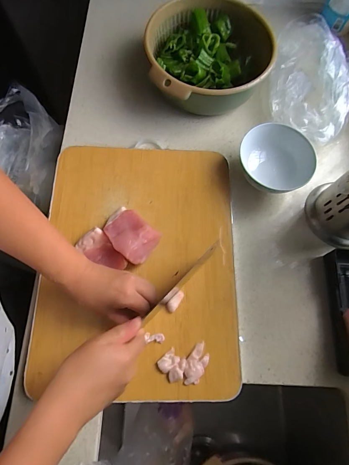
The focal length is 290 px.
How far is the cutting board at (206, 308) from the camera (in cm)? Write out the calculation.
Endpoints: (132, 148), (132, 402)
Real size ≈ 39.7 cm
Size in the image = 402 - 148 = 254 px
Distance from the camera = focal length · real size / size in the image = 290 · 39.7 / 254 = 45.3 cm
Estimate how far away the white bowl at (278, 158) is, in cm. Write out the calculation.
Endpoints: (239, 158), (316, 158)
Real size ≈ 13.0 cm
Size in the image = 316 - 239 = 77 px
Distance from the camera = focal length · real size / size in the image = 290 · 13.0 / 77 = 49.0 cm
